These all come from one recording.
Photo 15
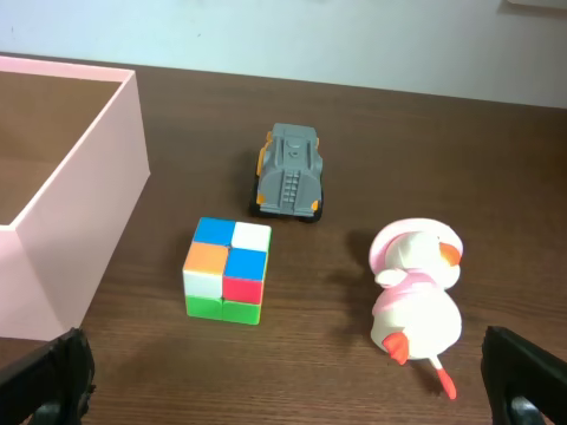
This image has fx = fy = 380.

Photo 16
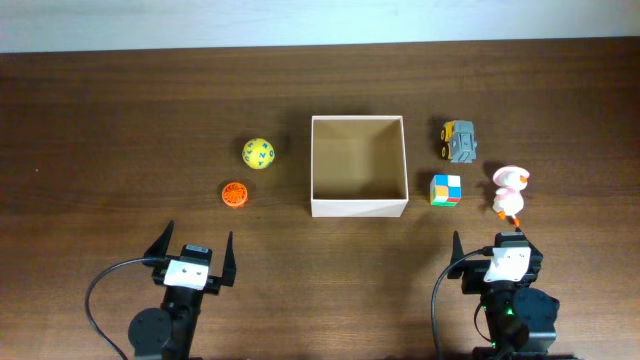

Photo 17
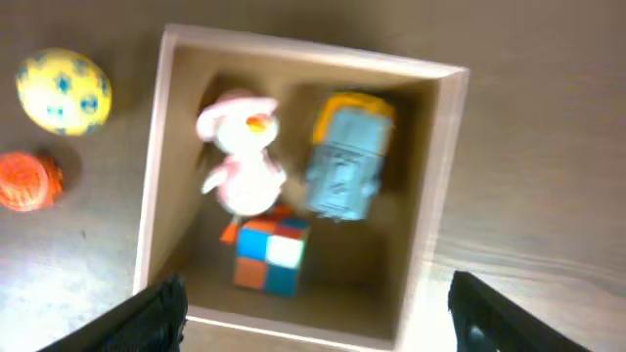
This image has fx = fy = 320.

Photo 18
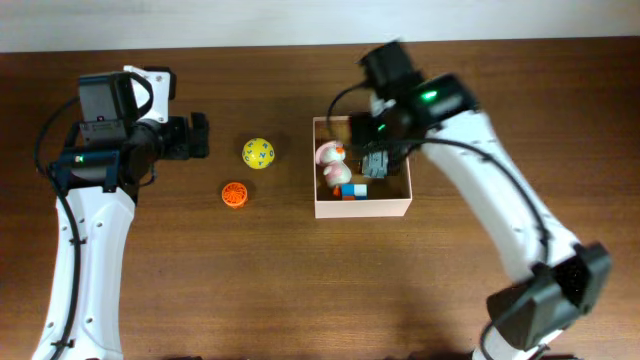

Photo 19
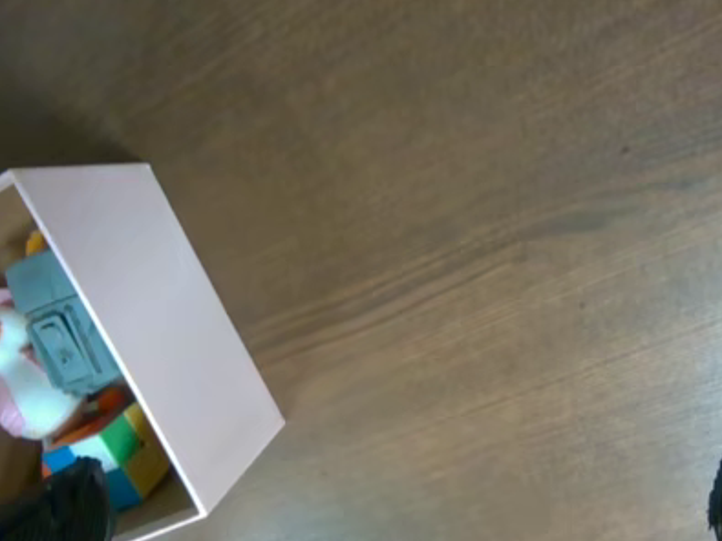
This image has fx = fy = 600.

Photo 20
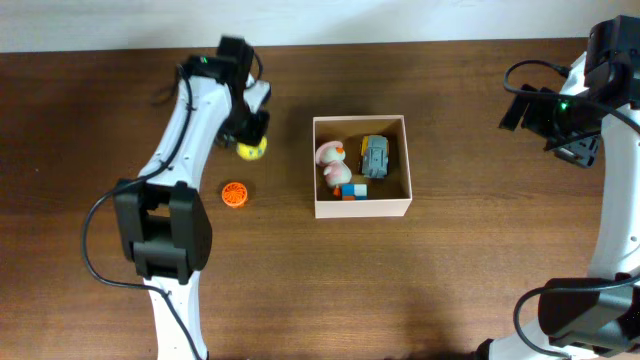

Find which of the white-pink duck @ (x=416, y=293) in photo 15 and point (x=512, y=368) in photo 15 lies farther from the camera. The white-pink duck @ (x=416, y=293) in photo 15.
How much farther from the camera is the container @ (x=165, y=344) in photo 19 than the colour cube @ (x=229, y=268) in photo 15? 0.081 metres.
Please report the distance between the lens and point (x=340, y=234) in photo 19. 0.353 metres.
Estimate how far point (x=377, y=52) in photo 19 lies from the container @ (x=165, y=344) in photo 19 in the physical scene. 0.195 metres.
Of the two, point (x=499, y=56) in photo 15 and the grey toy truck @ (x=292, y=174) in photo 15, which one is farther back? Point (x=499, y=56) in photo 15.
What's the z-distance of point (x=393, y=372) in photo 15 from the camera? 0.251 metres.
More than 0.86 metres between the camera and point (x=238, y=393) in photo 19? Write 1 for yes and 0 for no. 0
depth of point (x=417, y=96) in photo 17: 0.257 metres.
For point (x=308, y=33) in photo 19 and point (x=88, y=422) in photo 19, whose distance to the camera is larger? Point (x=88, y=422) in photo 19.
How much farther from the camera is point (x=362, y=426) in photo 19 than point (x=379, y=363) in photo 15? 0.119 metres.
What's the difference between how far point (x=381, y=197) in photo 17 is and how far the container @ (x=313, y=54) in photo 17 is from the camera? 0.099 metres.
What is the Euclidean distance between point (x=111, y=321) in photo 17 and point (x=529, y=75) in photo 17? 0.349 metres.
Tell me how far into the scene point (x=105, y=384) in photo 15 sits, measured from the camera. 0.222 metres.
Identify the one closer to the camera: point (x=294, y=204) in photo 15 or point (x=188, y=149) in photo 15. Point (x=294, y=204) in photo 15.
